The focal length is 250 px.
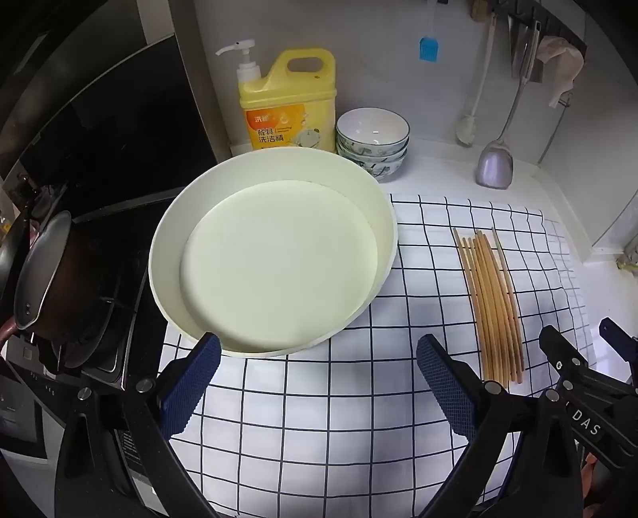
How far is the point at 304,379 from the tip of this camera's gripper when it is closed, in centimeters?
14.2

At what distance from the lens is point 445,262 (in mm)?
310

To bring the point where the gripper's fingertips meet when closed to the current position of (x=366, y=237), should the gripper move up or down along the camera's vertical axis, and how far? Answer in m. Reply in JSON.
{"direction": "up", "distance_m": 0.072}

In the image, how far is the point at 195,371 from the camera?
8.0cm

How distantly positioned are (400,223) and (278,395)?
28.2 centimetres

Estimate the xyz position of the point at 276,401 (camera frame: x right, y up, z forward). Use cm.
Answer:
(-4.6, -14.3, 23.1)

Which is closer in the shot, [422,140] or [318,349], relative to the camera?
[318,349]

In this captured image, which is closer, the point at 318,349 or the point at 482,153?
the point at 318,349

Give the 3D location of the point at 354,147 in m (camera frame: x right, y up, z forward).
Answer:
(0.051, 0.173, 0.323)

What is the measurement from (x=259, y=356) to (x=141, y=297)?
0.836 ft

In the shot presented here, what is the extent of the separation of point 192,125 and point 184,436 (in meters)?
0.43

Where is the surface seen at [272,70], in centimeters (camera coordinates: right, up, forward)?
(-6.2, 26.3, 24.6)

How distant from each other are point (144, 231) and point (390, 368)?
17.95 inches

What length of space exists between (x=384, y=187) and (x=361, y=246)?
0.506ft

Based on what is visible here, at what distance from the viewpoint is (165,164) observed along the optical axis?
13.86 inches

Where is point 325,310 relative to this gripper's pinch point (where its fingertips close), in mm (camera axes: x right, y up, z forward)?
(7, -12, 130)

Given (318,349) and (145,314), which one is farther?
(145,314)

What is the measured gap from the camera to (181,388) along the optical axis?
0.224ft

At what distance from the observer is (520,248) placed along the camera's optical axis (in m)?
0.32

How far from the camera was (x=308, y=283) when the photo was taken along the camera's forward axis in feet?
0.91

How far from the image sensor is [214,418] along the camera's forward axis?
0.22 meters

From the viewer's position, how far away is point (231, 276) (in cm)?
28.5

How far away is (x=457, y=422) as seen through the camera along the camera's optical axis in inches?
2.44

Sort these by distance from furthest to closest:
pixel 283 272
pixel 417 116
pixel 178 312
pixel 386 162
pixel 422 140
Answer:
pixel 422 140 > pixel 417 116 > pixel 386 162 > pixel 283 272 > pixel 178 312

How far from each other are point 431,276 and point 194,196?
0.34 m

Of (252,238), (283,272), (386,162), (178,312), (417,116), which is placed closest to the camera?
(178,312)

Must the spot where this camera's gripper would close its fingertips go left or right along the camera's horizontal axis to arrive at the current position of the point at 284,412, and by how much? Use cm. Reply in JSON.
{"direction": "left", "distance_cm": 3.6}
